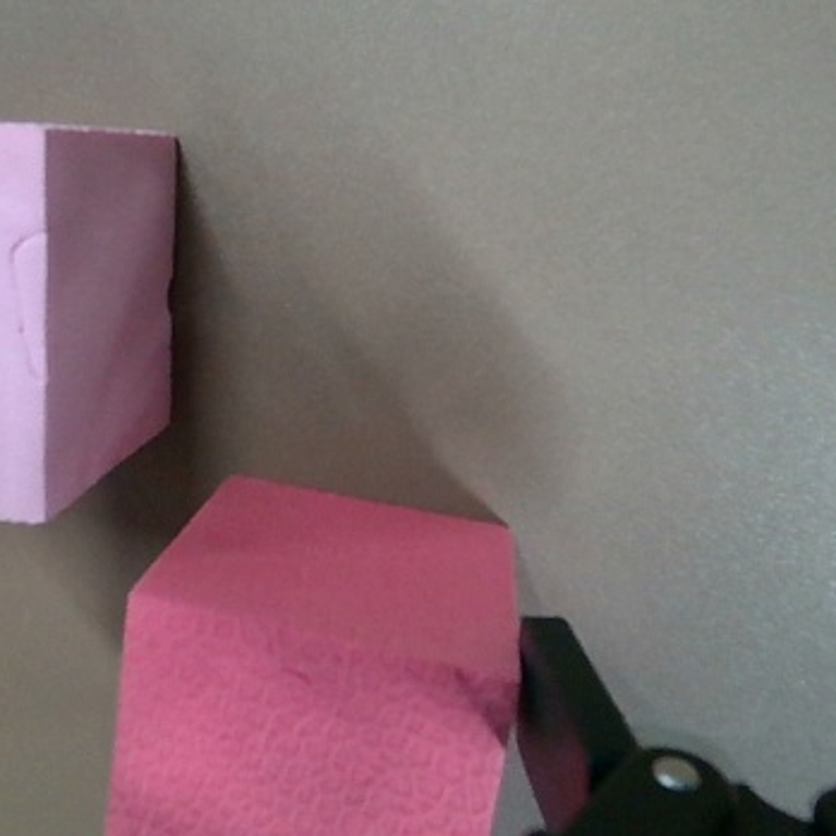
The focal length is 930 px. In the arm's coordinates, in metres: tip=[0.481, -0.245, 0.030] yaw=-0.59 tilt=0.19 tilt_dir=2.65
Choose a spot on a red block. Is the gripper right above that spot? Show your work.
Red block: at (322, 710)
Spot straight below the gripper: (246, 663)
Error right in the picture ≈ 0.018 m
Error up in the picture ≈ 0.006 m, ignoring height (the point only appears below the landing spot because of the viewpoint)
Picture right, in the arm's axes = (cos(yaw), sin(yaw)) = (cos(-0.59), sin(-0.59)) = (0.831, -0.556)
Picture up, in the arm's axes = (-sin(yaw), cos(yaw)) = (0.556, 0.831)
Move = error right × picture right + error up × picture up = 0.018 × (0.831, -0.556) + 0.006 × (0.556, 0.831) = (0.018, -0.005) m
Target = tip + move = (0.481, -0.245) + (0.018, -0.005) = (0.499, -0.250) m
Length of the move = √(0.018² + (-0.005)²) = 0.019 m
Lined up (within 0.02 m)? 0.019 < 0.02, so yes
